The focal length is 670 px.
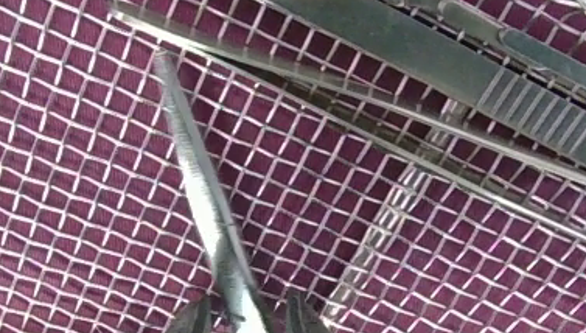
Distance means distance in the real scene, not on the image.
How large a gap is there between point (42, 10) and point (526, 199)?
0.341ft

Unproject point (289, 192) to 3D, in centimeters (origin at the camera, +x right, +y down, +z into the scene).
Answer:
(-0.1, 0.6, 14.2)

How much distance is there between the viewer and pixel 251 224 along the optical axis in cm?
14.5

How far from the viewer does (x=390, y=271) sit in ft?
0.489

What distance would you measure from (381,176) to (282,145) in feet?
0.072

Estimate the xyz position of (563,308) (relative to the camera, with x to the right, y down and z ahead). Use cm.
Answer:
(6.1, 3.3, 15.3)

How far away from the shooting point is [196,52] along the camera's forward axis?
12.9cm

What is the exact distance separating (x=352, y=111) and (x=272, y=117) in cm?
1.6

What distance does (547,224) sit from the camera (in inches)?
5.71

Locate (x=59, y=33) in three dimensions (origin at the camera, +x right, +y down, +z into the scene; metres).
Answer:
(-0.045, -0.025, 0.128)

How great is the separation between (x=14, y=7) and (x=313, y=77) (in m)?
0.058

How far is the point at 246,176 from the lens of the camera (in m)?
0.141

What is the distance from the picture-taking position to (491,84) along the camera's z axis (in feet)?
0.434

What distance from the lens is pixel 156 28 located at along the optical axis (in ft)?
0.416

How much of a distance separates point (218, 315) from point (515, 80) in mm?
80

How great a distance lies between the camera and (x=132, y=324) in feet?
0.501

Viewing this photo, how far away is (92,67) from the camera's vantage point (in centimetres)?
13.2

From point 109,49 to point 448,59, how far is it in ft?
0.212
